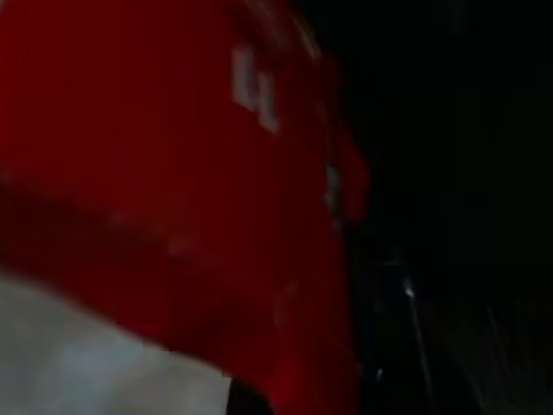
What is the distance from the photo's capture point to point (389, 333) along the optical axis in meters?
0.072

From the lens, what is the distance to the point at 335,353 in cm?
6.8

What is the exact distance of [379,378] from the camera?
2.75 inches

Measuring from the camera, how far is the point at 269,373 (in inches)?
2.45

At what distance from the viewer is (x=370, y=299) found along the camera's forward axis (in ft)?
0.245
